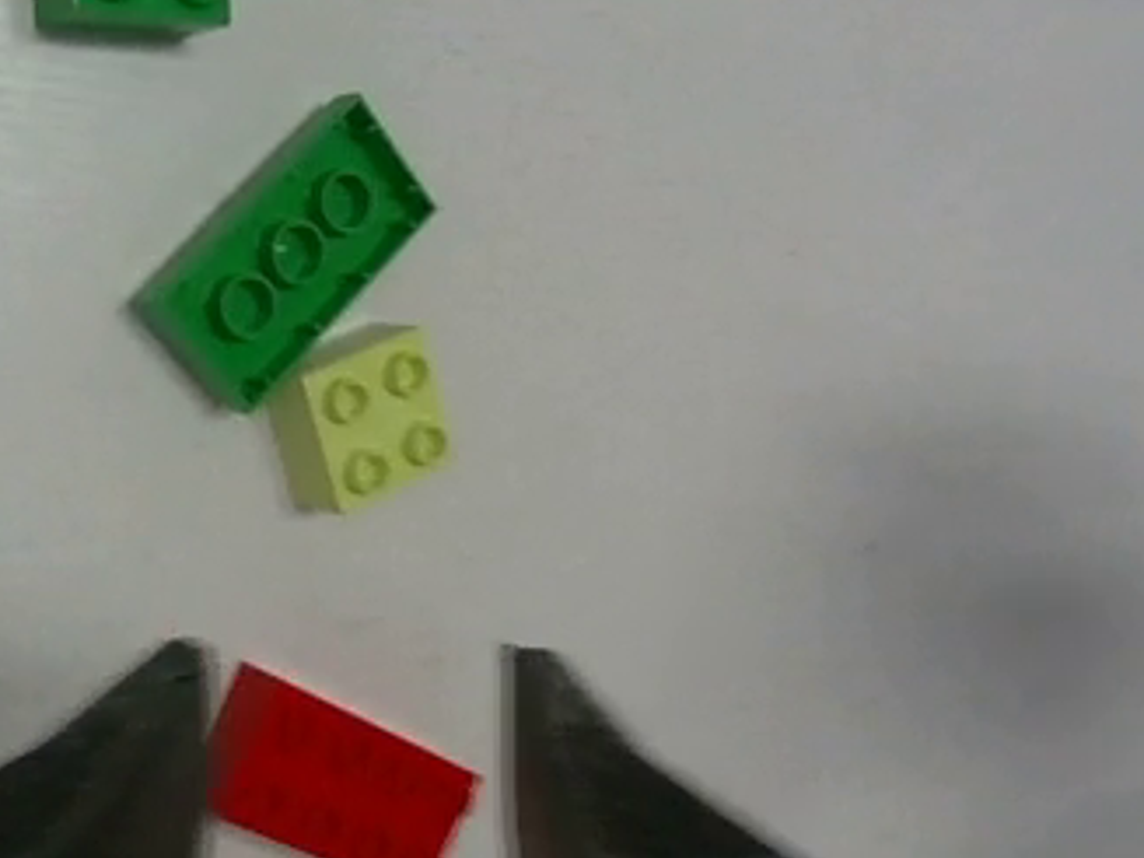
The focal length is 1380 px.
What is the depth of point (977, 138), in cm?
43.0
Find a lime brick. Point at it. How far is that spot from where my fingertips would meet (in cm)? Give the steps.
Where the fingertips would meet: pixel (354, 676), depth ≈ 14.9 cm
Lime brick: pixel (365, 436), depth ≈ 29.0 cm
Ahead = object depth - fingertip depth = 29.0 - 14.9 = 14.1 cm
Right of the fingertips ≈ -0.3 cm
Down from the fingertips ≈ -3.5 cm
Distance = √(ahead² + right² + down²) = √(14.1² + (-0.3)² + (-3.5)²) = 14.5 cm
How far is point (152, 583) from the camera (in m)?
0.29
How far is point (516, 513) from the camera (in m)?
0.34
